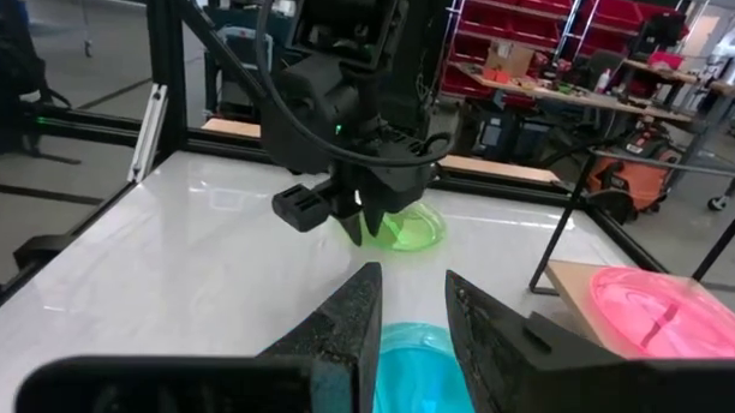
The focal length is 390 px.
[request] How much distance separates the camera from the cyan plate at pixel x=404, y=351? Measure in cm.
[reply] 34.5 cm
[request] Measure the straight-line distance from the spot at pixel x=308, y=288 to the cyan plate at pixel x=404, y=351. Measure in cm.
[reply] 11.6 cm
[request] Which is nearer in depth, the spot at pixel x=508, y=161 or the spot at pixel x=76, y=258?
[reply] the spot at pixel x=76, y=258
[request] how far away is the spot at pixel x=662, y=323 from the spot at pixel x=584, y=240
Measure in cm.
[reply] 24.0 cm
[request] How far do you reckon the spot at pixel x=508, y=161 is from the spot at pixel x=76, y=258? Measure in cm.
[reply] 279.7 cm
